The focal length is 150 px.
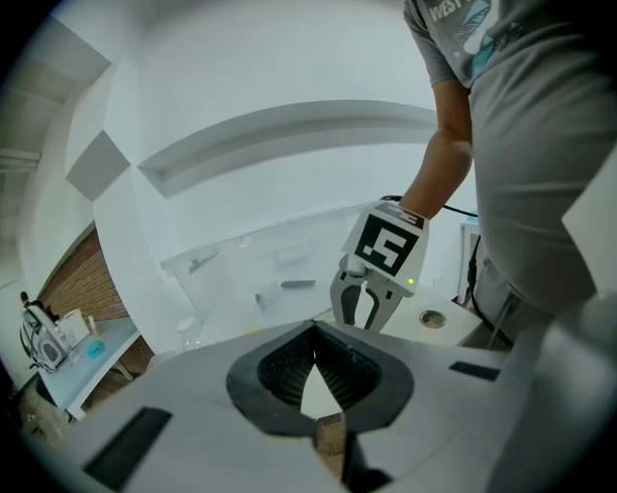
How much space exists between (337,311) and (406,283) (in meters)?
0.120

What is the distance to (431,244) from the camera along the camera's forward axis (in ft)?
2.685

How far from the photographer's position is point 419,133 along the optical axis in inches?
26.33

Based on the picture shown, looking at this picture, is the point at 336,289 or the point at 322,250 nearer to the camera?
the point at 336,289

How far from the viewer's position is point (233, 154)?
1.947 ft

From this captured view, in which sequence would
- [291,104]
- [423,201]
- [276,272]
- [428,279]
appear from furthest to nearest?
[428,279], [291,104], [276,272], [423,201]

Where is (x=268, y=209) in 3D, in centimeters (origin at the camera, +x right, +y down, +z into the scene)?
(-18.3, -16.8, 66.7)

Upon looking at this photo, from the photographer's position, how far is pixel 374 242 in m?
0.140

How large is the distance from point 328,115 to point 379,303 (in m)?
0.786

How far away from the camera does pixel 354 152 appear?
65.8cm

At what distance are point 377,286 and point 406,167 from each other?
2.808 feet

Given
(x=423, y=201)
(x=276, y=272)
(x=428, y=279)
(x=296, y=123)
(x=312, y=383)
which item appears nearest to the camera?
(x=423, y=201)

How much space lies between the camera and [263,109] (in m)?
0.428

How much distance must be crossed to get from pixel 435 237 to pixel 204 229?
4.378 feet

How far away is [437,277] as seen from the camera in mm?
885

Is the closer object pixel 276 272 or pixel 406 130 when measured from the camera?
pixel 276 272

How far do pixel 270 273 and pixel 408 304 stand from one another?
1.239 feet

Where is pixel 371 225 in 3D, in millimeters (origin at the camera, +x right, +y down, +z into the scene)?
(59, -20, 136)

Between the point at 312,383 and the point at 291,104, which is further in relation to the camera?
the point at 291,104

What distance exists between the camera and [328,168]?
66.1 cm

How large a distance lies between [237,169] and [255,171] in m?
0.085

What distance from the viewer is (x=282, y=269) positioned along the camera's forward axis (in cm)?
36.1

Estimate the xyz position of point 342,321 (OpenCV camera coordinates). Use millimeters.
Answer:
(52, 115, 216)
